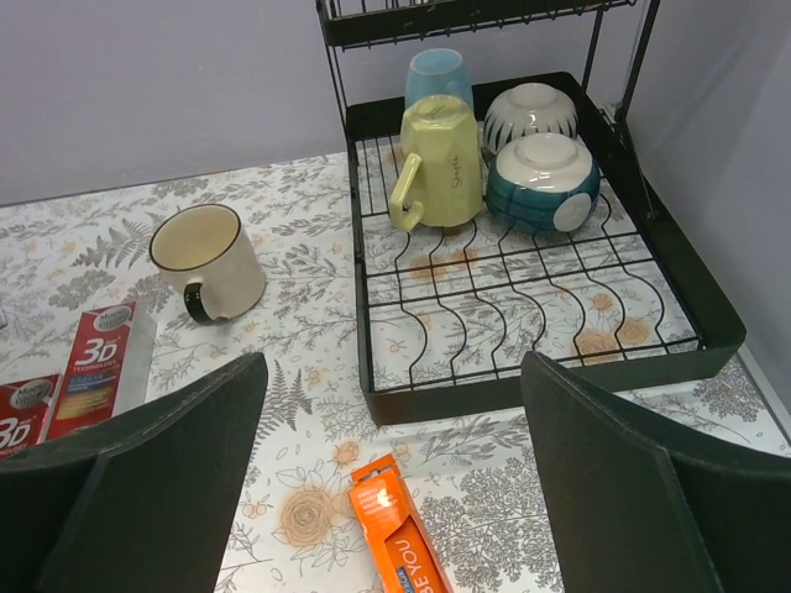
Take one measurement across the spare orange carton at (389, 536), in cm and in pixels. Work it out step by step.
True size ≈ 4.1 cm
Opposite edges: (368, 546), (421, 522)
Size in the image = √((421 − 368)² + (546 − 522)²) = 58 px
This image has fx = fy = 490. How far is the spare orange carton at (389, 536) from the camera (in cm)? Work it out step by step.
Depth = focal length × true size / size in the image = 490 × 4.1 / 58 = 34.6 cm
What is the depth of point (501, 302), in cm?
46.7
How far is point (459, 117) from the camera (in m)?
0.439
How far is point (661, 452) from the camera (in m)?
0.073
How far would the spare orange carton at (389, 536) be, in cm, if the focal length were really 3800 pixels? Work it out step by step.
Depth = focal length × true size / size in the image = 3800 × 4.1 / 58 = 268.6 cm
